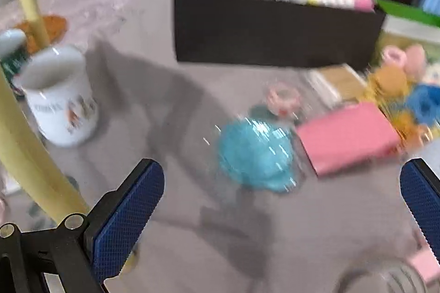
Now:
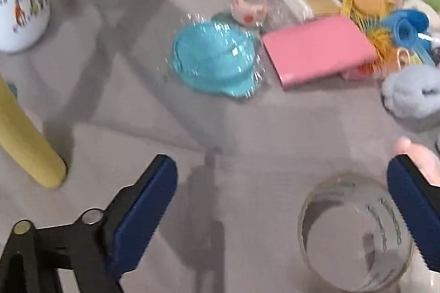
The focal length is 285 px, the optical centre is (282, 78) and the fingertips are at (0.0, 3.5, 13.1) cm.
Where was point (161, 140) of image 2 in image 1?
[213, 233]
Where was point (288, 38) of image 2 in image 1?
[320, 129]
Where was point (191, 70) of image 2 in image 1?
[237, 168]
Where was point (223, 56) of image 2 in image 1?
[264, 154]
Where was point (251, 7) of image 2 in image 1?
[285, 101]
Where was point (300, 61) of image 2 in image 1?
[332, 151]
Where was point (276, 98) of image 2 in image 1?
[313, 187]
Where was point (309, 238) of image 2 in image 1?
out of view
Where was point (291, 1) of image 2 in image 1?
[320, 87]
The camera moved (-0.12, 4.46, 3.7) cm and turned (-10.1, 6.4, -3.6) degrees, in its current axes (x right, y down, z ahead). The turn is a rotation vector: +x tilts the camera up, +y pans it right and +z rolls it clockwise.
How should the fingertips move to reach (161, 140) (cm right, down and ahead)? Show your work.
In image 1: (213, 233)
Lens distortion: too large to triangulate
Depth by eye ≈ 19.2 cm
Right of the camera ≈ -8.9 cm
Down from the camera ≈ 4.5 cm
From the fingertips = (right, down, depth) − fingertips = (-8.9, 4.5, 19.2) − (0.0, 3.5, 13.1) = (-8.9, 1.0, 6.1) cm
Between the fingers? no
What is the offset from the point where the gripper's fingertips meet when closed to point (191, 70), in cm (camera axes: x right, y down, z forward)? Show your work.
In image 1: (237, 168)
Lens distortion: too large to triangulate
Depth by eye ≈ 22.9 cm
Right of the camera ≈ -7.6 cm
Down from the camera ≈ -0.7 cm
From the fingertips = (right, down, depth) − fingertips = (-7.6, -0.7, 22.9) − (0.0, 3.5, 13.1) = (-7.6, -4.2, 9.8) cm
Between the fingers? no
